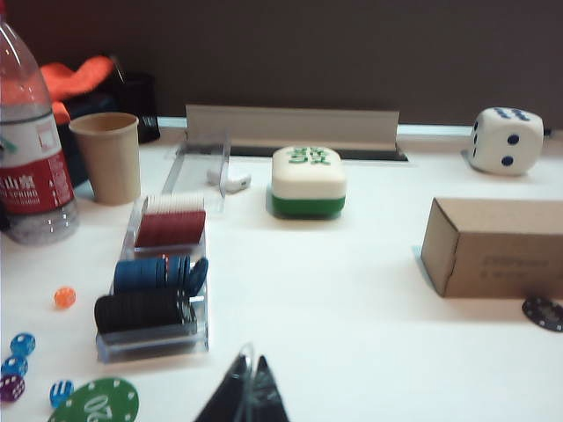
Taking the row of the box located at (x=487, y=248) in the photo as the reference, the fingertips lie below it.
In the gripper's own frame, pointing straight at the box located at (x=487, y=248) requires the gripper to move down.
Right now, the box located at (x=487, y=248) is 29.0 centimetres from the gripper tips.
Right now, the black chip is 33.2 centimetres from the gripper tips.
